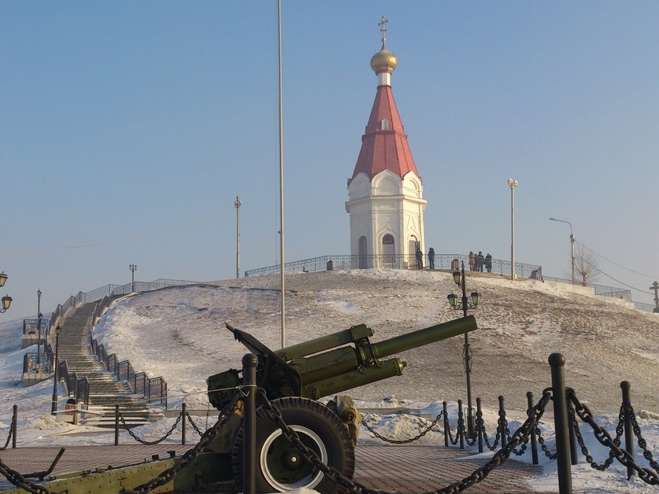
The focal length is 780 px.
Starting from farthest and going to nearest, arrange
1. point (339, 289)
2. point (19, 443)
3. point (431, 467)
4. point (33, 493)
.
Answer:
point (339, 289) > point (19, 443) > point (431, 467) > point (33, 493)

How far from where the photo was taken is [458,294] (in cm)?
4516

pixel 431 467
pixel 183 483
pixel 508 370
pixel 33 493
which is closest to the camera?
pixel 33 493

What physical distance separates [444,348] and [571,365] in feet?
18.9

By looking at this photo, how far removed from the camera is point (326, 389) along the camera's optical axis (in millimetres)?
8897

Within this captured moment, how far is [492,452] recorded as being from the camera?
14063 millimetres

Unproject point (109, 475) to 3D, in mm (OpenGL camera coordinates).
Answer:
(-2014, -2099, -7042)

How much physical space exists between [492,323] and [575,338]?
4153 millimetres

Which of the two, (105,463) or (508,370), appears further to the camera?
(508,370)

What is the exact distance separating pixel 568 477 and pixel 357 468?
5524 mm

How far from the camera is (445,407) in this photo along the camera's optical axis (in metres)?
17.5

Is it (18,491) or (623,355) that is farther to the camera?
(623,355)

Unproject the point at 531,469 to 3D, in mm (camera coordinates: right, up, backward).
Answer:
(2774, -3071, -10948)

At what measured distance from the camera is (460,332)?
962cm

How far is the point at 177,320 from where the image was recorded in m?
42.8

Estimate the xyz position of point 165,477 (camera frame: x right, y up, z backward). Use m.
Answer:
(-1.36, -1.92, -6.41)

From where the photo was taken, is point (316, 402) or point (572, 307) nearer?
point (316, 402)

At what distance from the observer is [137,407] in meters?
24.4

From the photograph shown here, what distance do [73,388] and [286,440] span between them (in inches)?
837

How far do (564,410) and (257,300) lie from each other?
4008 cm

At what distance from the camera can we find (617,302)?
5481 centimetres

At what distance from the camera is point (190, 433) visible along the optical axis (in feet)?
63.2

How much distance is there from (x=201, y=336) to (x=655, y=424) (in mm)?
29166
